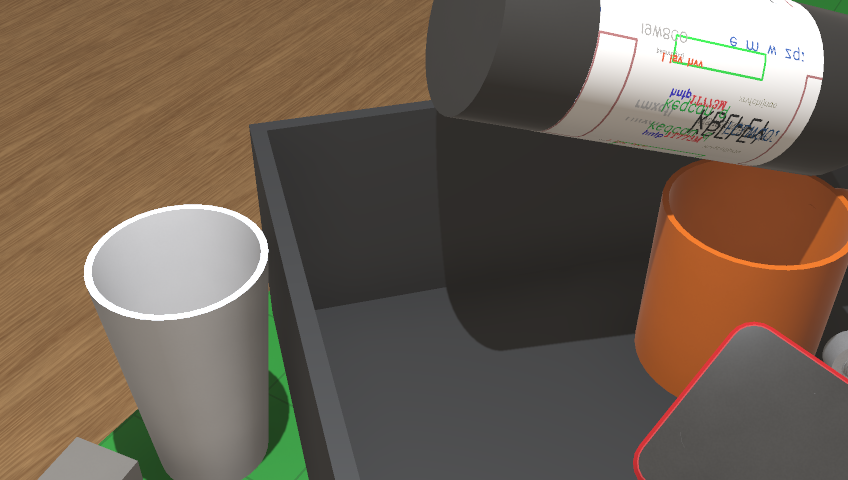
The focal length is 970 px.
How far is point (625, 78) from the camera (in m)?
0.38
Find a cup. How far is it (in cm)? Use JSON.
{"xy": [195, 353], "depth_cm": 37.5}
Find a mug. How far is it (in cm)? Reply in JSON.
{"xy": [726, 286], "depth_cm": 42.7}
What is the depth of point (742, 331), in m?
0.35
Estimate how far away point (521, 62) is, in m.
0.36
